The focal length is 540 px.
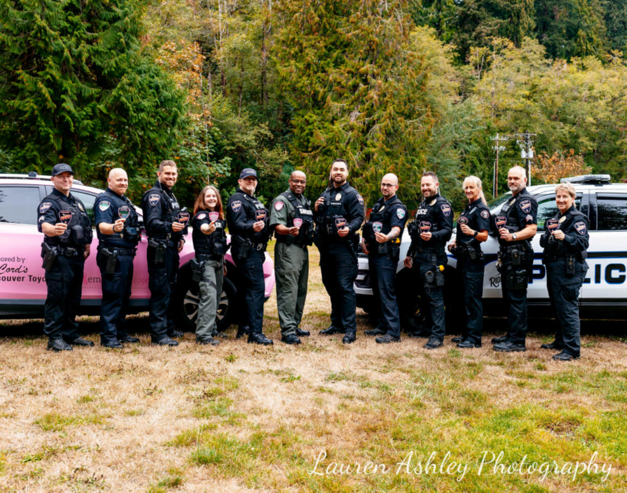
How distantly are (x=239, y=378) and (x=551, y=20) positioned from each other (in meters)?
76.8

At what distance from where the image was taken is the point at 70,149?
1512 centimetres

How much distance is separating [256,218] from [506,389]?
312 cm

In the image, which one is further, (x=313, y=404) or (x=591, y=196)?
(x=591, y=196)

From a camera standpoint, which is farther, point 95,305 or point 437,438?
point 95,305

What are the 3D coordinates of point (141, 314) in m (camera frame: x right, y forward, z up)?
(-2.51, 7.90, -0.99)

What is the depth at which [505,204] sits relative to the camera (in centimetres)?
617

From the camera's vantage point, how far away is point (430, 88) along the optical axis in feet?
124

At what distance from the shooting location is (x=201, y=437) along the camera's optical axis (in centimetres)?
356

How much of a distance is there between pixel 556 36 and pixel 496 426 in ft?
241

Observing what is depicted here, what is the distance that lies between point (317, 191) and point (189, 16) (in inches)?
588

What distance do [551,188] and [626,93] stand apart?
2003 inches

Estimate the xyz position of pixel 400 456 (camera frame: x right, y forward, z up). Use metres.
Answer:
(0.54, 3.37, -1.31)

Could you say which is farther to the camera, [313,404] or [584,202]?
[584,202]

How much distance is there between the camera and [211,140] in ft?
97.9

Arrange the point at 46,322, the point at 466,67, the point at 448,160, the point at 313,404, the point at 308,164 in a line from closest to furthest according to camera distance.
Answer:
the point at 313,404, the point at 46,322, the point at 308,164, the point at 448,160, the point at 466,67

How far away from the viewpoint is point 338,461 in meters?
3.31

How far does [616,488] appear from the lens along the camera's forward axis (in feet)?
9.93

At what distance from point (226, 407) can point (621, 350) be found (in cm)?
451

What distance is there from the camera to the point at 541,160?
4866 cm

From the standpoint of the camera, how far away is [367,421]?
3895 mm

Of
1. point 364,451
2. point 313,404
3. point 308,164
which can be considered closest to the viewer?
point 364,451

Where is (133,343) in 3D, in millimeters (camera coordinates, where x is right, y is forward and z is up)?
(-1995, 6008, -1079)
